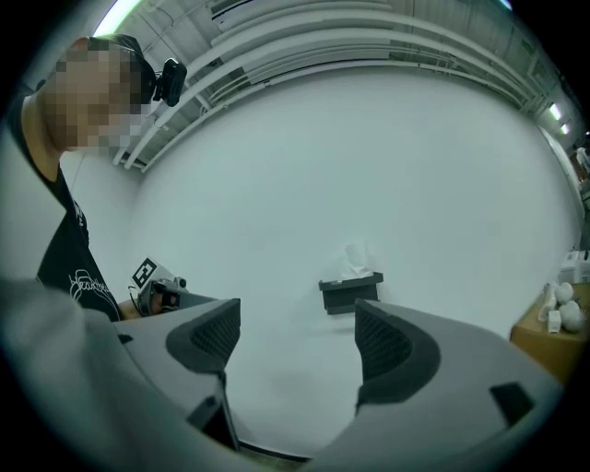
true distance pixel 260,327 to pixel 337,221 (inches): 18.7
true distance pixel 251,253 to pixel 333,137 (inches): 24.9
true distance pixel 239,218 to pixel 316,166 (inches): 15.8
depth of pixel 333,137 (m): 0.564
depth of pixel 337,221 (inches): 18.4
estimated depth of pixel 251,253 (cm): 52.9
